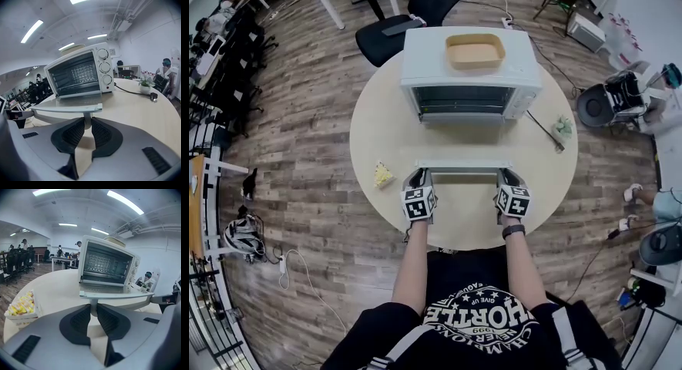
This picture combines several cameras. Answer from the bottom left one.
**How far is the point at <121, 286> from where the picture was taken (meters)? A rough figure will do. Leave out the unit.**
0.37

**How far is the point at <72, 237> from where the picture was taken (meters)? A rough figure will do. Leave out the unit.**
3.39

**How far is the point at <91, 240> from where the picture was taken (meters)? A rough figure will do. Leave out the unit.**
0.23

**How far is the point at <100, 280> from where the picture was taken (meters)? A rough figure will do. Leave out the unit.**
0.35

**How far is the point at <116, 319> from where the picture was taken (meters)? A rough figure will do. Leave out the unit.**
0.06

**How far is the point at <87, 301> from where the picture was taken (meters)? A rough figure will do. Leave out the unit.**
0.21

